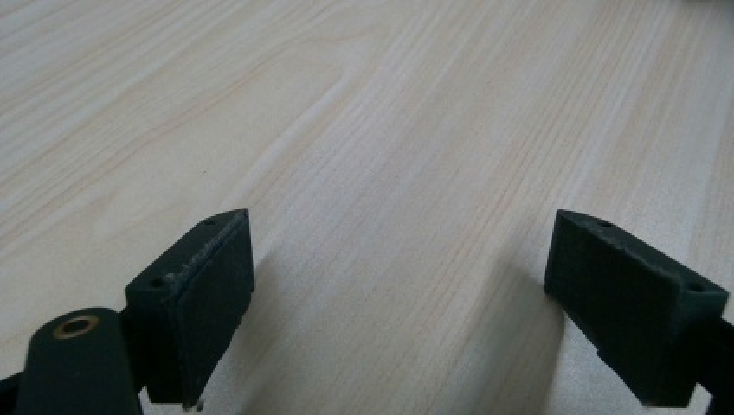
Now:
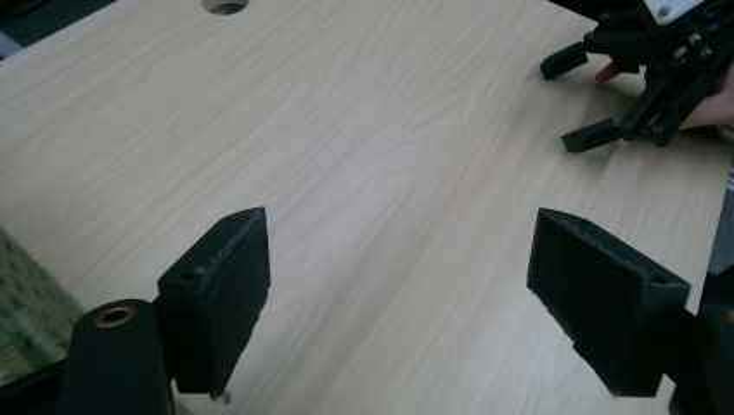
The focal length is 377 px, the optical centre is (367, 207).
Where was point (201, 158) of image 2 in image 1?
out of view
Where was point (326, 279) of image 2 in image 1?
[146, 262]
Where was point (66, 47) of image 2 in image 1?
out of view
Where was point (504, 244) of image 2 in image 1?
[584, 167]
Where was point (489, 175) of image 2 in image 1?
[533, 39]
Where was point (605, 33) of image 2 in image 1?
moved
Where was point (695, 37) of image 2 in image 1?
out of view
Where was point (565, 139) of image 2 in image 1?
moved
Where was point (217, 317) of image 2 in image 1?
on the gripper
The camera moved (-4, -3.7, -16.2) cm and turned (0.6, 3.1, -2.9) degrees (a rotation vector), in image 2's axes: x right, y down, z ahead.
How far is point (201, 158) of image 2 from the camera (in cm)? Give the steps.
Match in image 1: out of view, so can't triangulate
Depth ≈ 30.5 cm
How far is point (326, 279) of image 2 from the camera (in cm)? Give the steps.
Match in image 1: (146, 262)
Lens distortion: small
Corrected for the turn = (146, 262) rotated by (-0.6, -3.1, 2.9) degrees = (115, 256)
Shift in x = 115 - 326 = -211 px
Pixels from centre = 115 - 367 = -252 px
Depth = (focal length * move right - pixels from centre * move ahead) / shift = (377 * (-4) - (-252) * (-16.2)) / (-211) = (-1508 - 4082.4) / (-211) = -5590.4 / (-211) = 26.5 cm
